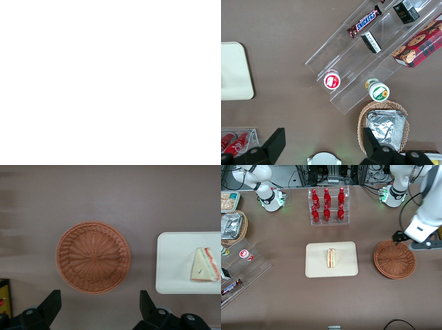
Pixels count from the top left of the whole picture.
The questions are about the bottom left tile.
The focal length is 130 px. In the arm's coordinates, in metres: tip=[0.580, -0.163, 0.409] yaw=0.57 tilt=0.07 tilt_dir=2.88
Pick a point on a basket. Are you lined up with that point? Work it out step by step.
Basket: pixel (93, 257)
Going straight down, the gripper lands at: (112, 251)
Error right in the image ≈ -0.081 m
Error up in the image ≈ -0.025 m
Image right, in the arm's axes = (cos(yaw), sin(yaw)) = (cos(0.57), sin(0.57)) = (0.842, 0.540)
Image up, in the arm's axes = (-sin(yaw), cos(yaw)) = (-0.540, 0.842)
Move = error right × image right + error up × image up = -0.081 × (0.842, 0.540) + (-0.025) × (-0.540, 0.842) = (-0.055, -0.065) m
Goal = tip + move = (0.580, -0.163) + (-0.055, -0.065) = (0.525, -0.228) m
Distance to move = √((-0.055)² + (-0.065)²) = 0.085 m
Lined up (within 0.02 m)? 0.085 ≥ 0.02, so no
